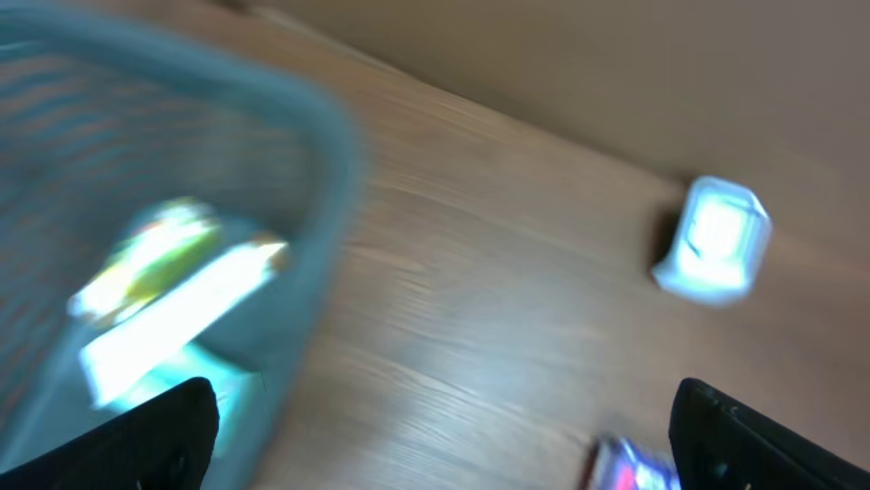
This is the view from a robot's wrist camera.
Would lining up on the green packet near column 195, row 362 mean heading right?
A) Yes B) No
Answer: B
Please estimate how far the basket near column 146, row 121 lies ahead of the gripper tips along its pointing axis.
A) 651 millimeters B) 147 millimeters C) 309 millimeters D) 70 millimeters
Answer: C
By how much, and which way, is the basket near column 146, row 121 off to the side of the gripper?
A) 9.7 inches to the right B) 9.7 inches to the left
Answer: B
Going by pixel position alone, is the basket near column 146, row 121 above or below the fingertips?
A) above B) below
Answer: A
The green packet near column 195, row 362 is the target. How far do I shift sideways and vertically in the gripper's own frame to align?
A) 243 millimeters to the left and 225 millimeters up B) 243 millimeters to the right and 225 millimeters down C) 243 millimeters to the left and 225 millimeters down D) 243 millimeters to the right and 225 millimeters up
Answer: C
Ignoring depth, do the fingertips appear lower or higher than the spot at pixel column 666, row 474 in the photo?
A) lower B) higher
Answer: B
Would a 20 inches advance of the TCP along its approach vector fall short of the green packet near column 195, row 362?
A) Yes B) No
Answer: B
